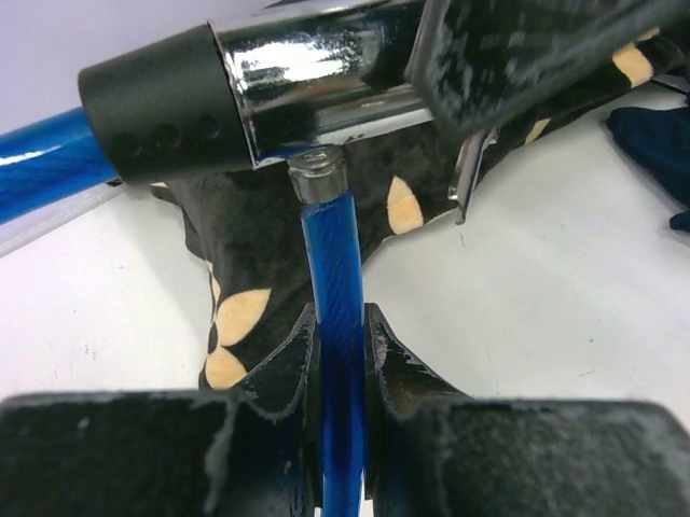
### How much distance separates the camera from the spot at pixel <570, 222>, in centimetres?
44.9 centimetres

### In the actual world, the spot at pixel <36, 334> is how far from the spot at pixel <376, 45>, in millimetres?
581 millimetres

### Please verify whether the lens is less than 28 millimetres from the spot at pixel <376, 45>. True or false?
false

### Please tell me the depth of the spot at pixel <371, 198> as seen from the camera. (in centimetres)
41.3 centimetres

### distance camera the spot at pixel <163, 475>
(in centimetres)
3.0 centimetres

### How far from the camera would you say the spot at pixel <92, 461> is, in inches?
1.2 inches

